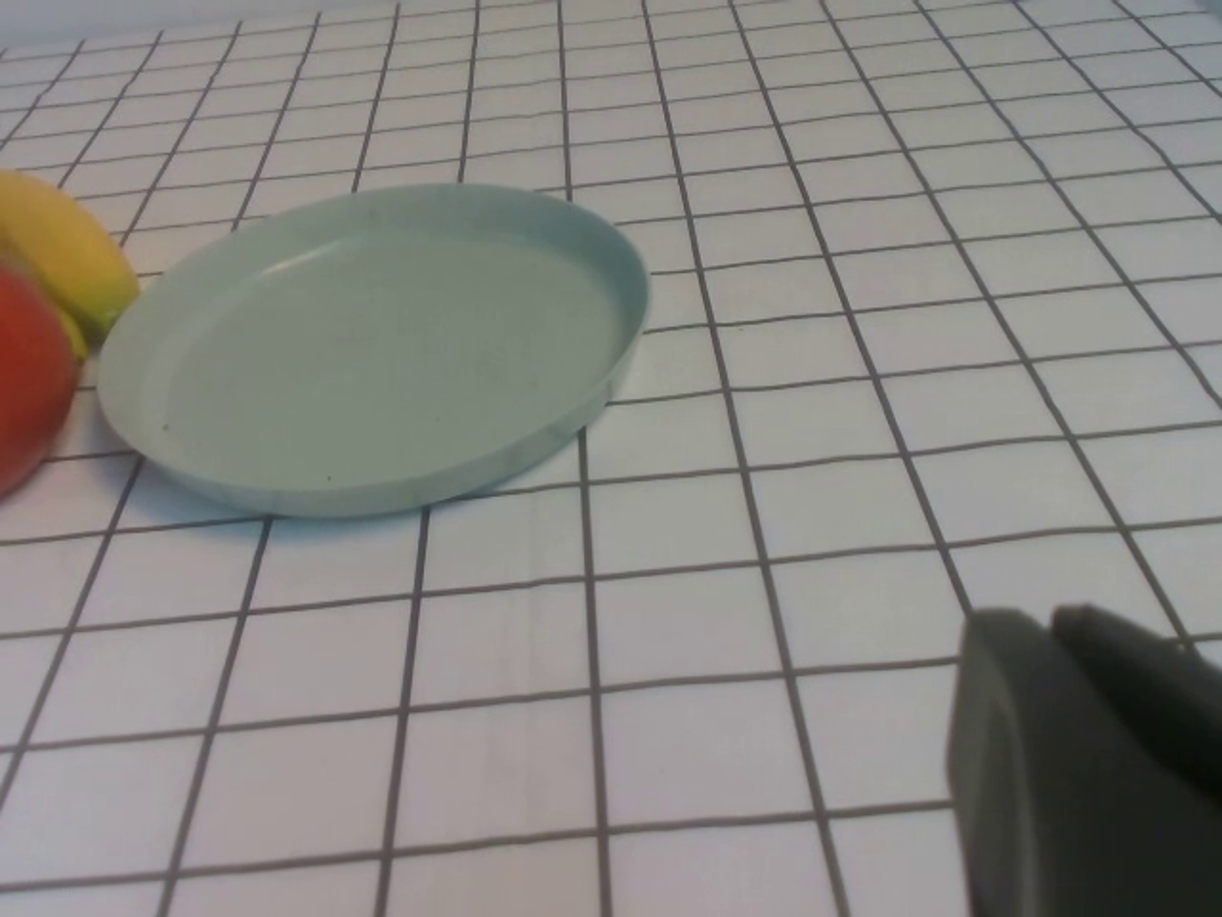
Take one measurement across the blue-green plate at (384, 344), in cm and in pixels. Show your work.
True span ≈ 19.5 cm
Edges: (102, 408), (649, 299)
Span in the image = sqrt((649 - 102)^2 + (408 - 299)^2) = 558 px
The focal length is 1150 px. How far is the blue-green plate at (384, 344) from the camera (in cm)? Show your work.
Depth = focal length * true span / span in the image = 1150 * 19.5 / 558 = 40.2 cm
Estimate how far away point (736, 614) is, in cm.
32.3
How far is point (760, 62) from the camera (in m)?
0.647
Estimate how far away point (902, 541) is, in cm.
34.0
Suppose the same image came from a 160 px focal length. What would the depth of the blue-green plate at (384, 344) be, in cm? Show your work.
Depth = focal length * true span / span in the image = 160 * 19.5 / 558 = 5.6 cm
